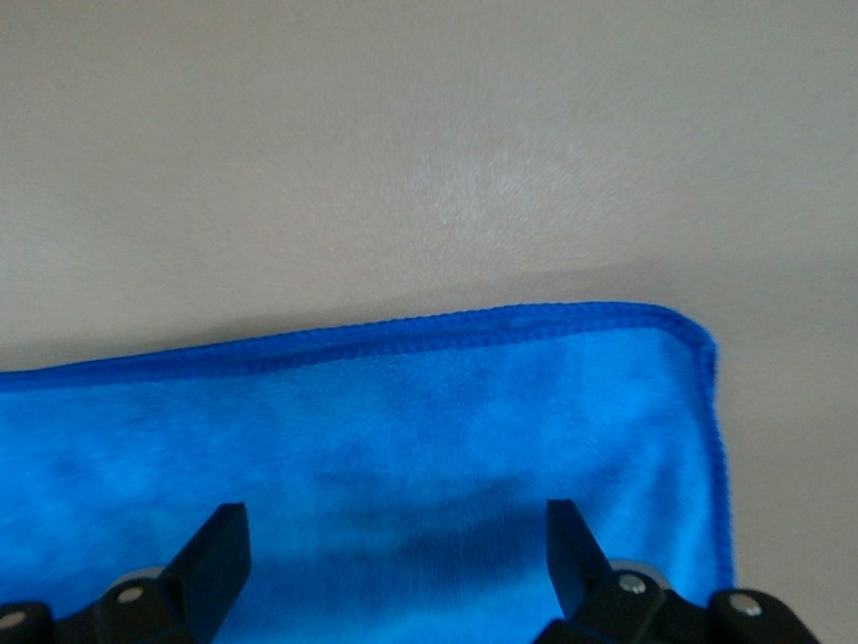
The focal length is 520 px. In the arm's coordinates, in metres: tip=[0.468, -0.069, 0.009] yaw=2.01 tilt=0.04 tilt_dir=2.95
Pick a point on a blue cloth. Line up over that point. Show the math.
Blue cloth: pixel (404, 456)
Where the gripper would land: (398, 511)
Offset right in the image: about 0.002 m
Offset up in the image: about 0.018 m
Image right, in the arm's axes = (cos(yaw), sin(yaw)) = (cos(2.01), sin(2.01)) = (-0.425, 0.905)
Image up, in the arm's axes = (-sin(yaw), cos(yaw)) = (-0.905, -0.425)
Move = offset right * image right + offset up * image up = 0.002 * (-0.425, 0.905) + 0.018 * (-0.905, -0.425) = (-0.017, -0.006) m
Goal = tip + move = (0.468, -0.069) + (-0.017, -0.006) = (0.451, -0.075) m
Length of the move = sqrt((-0.017)^2 + (-0.006)^2) = 0.018 m
Lined up before moving (within 0.02 m)? 0.018 < 0.02, so yes
